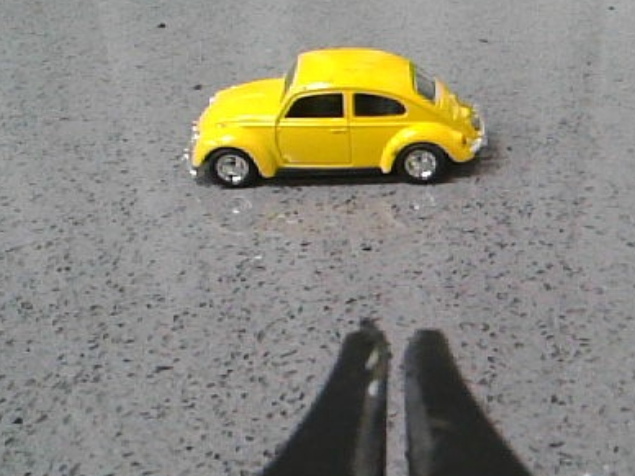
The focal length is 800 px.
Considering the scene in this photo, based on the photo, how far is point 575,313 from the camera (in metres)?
0.227

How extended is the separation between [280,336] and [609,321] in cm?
9.3

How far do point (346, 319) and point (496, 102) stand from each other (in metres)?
0.154

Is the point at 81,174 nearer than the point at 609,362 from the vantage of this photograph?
No

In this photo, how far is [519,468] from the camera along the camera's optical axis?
79mm

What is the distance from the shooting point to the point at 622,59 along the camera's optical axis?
37.3 cm

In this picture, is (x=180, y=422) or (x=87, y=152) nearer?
(x=180, y=422)

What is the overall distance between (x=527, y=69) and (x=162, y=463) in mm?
257

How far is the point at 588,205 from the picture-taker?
0.890 ft

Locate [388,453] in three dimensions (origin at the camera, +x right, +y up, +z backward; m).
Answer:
(0.008, -0.023, -0.089)

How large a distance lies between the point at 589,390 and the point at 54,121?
251 millimetres

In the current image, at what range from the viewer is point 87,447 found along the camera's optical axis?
203mm

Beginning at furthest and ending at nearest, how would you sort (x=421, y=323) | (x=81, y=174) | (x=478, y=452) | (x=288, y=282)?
(x=81, y=174) → (x=288, y=282) → (x=421, y=323) → (x=478, y=452)

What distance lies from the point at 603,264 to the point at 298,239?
0.321 ft

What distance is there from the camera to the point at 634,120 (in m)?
0.321

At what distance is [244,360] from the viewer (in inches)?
8.76

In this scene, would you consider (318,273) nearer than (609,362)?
No

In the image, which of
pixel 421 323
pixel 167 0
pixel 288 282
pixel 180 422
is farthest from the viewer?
pixel 167 0

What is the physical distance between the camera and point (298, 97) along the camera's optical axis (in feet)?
0.916

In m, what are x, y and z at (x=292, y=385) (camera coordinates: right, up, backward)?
(-0.006, -0.038, -0.213)

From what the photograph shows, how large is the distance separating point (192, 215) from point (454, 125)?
0.322ft

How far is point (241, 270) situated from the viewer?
255 mm

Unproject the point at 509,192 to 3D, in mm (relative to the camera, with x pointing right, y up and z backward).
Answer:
(69, 16, -282)
